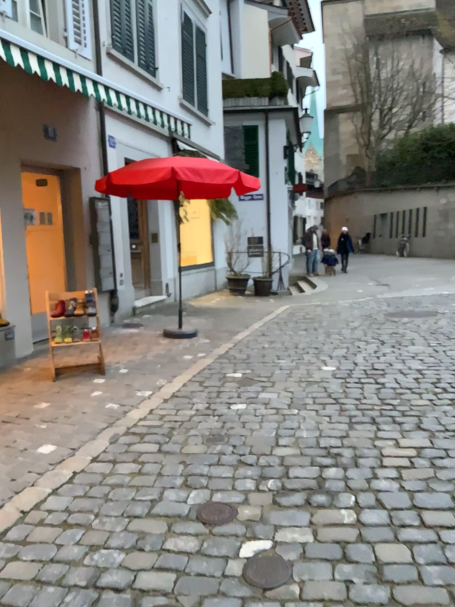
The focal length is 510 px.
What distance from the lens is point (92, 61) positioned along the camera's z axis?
4.50 m

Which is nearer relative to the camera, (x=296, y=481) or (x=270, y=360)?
(x=296, y=481)

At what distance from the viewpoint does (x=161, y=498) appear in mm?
2559

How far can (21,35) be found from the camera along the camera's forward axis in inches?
134

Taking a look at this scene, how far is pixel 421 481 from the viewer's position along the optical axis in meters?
2.54

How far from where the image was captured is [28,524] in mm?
2383

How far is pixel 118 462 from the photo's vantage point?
297 centimetres

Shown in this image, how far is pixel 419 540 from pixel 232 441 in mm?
1347

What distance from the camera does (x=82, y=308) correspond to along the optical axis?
482 centimetres

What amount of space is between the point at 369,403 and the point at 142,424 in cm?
164

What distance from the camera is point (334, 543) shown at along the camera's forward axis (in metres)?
2.10

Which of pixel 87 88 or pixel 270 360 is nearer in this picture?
pixel 87 88

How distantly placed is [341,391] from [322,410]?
449mm

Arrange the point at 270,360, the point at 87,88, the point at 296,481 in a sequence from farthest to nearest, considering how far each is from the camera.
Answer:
the point at 270,360 > the point at 87,88 > the point at 296,481

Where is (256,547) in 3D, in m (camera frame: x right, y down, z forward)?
(0.12, 1.04, 2.12)

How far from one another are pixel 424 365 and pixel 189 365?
215 cm

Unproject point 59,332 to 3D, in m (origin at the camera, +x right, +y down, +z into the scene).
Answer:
(-1.52, 0.32, 4.63)

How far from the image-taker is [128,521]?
2.36 metres

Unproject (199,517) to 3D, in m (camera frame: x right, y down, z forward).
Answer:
(-0.13, 1.03, 2.37)

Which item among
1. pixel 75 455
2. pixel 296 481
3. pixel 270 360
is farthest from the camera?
pixel 270 360

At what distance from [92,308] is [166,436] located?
1943 millimetres

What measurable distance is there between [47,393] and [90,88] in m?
2.56

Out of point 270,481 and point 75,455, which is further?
point 75,455
